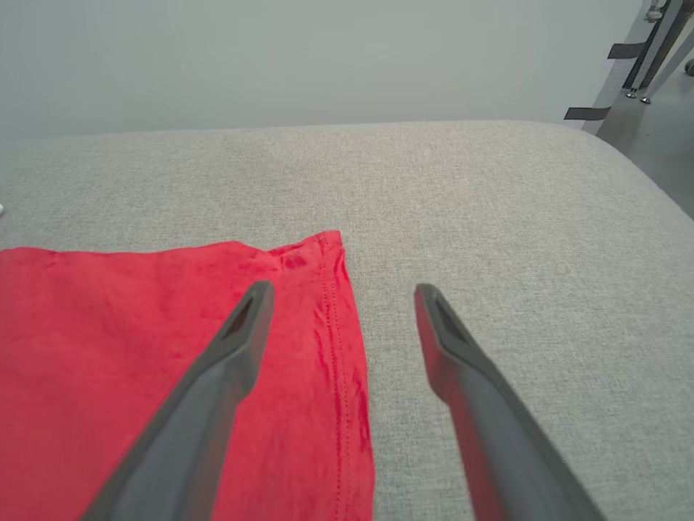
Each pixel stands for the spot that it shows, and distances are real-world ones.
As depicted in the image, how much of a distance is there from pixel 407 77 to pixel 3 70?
1.910ft

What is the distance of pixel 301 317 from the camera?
0.623ft

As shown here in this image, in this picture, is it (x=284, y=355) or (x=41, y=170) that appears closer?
(x=284, y=355)

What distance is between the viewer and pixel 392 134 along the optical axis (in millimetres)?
334

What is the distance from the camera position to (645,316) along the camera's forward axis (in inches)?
8.32

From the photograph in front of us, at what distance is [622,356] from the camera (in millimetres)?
193

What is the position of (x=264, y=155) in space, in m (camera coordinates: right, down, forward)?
(-0.071, -0.089, 0.299)

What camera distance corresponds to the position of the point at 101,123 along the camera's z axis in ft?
1.745

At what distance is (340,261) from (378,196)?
7.7 centimetres

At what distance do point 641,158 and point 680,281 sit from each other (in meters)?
1.086

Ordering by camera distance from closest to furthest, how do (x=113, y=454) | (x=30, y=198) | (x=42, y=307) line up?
(x=113, y=454) < (x=42, y=307) < (x=30, y=198)

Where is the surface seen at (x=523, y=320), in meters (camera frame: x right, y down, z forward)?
(0.098, 0.034, 0.203)

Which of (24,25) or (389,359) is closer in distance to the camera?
(389,359)

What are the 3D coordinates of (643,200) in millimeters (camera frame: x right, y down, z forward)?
(236, -48, 288)

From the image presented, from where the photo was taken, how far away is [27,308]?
18.5 cm

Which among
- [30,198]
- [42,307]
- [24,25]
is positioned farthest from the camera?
[24,25]

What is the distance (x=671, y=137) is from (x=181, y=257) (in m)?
1.507

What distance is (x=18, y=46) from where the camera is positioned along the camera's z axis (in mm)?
445

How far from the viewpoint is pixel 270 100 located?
50.4cm

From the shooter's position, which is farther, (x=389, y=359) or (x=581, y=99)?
(x=581, y=99)

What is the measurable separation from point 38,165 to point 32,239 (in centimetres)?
10.9

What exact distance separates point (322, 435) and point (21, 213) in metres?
0.270

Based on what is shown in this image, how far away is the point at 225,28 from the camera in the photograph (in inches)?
17.12
